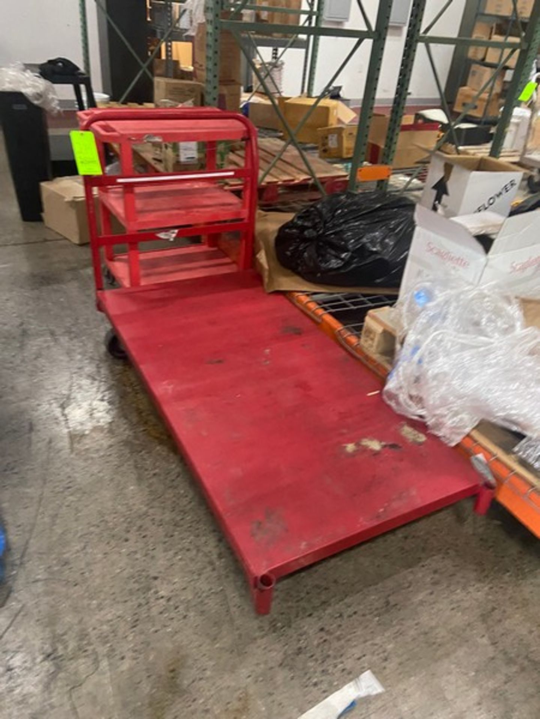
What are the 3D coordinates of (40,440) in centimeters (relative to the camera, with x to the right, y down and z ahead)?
(-81, 29, 188)

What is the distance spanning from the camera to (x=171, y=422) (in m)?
1.62

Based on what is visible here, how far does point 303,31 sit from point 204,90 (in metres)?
0.61

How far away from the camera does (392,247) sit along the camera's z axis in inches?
87.4

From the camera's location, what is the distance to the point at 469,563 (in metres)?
1.56

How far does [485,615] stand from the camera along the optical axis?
143 cm

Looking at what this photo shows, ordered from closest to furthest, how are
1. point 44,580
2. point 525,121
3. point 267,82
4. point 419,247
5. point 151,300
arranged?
point 44,580, point 419,247, point 151,300, point 525,121, point 267,82

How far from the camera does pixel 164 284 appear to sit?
90.8 inches

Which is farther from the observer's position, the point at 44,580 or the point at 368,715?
the point at 44,580

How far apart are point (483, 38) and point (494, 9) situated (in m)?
0.37

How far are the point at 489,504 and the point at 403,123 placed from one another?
180 inches

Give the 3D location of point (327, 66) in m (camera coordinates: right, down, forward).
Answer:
(0.84, -4.30, 7.80)

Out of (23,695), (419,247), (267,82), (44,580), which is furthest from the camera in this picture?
(267,82)

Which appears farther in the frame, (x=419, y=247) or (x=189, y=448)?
(x=419, y=247)

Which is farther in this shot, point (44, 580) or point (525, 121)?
point (525, 121)

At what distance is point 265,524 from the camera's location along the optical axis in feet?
4.38

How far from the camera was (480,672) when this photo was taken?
1308 mm

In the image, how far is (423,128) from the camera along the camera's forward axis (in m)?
4.15

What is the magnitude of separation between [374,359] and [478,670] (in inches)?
38.7

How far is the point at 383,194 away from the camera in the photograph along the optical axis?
248cm

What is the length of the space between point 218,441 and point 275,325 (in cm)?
71

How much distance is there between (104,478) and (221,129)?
140 centimetres

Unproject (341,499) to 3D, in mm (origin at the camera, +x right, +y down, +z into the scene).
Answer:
(191, 374, 1419)
